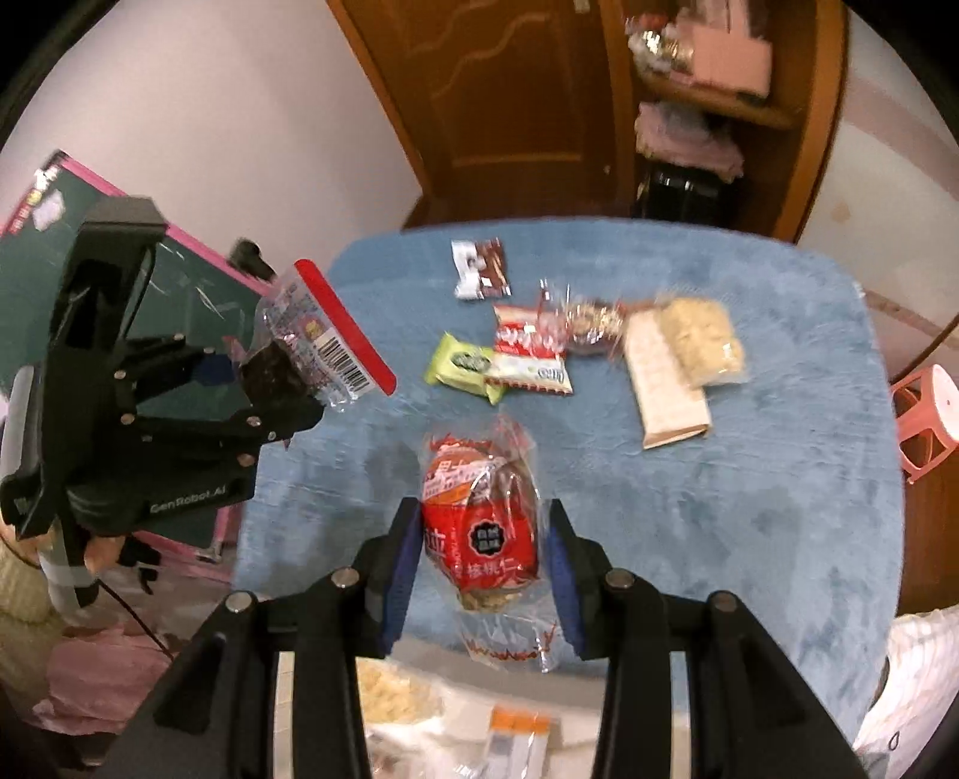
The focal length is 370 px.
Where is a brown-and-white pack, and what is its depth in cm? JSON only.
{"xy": [480, 270], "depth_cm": 36.1}
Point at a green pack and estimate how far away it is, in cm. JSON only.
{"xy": [465, 366], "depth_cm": 31.6}
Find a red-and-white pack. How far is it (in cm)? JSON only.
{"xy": [531, 354], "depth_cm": 29.9}
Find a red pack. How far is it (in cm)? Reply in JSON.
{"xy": [480, 528], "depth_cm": 10.4}
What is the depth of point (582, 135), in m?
1.033
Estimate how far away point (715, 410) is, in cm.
25.3
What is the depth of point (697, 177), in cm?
70.3
